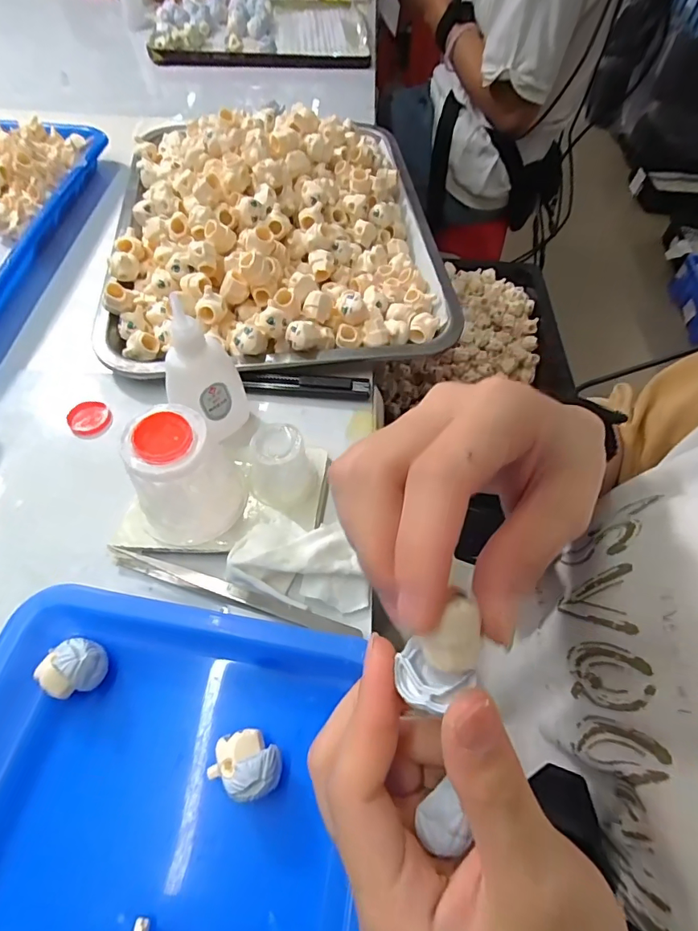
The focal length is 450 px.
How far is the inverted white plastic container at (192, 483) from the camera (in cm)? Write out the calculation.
Edge pixels: (147, 411), (215, 540)
Real size ≈ 7.4 cm
Size in the image = √((215 − 147)² + (540 − 411)²) = 146 px
Depth = focal length × real size / size in the image = 450 × 7.4 / 146 = 22.8 cm
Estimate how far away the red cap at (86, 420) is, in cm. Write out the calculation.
Edge pixels: (66, 420), (112, 420)
Real size ≈ 3.0 cm
Size in the image = 112 − 66 = 46 px
Depth = focal length × real size / size in the image = 450 × 3.0 / 46 = 29.3 cm
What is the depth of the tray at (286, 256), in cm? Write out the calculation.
Edge pixels: (97, 319), (463, 319)
Real size ≈ 30.1 cm
Size in the image = 463 − 97 = 366 px
Depth = focal length × real size / size in the image = 450 × 30.1 / 366 = 37.0 cm
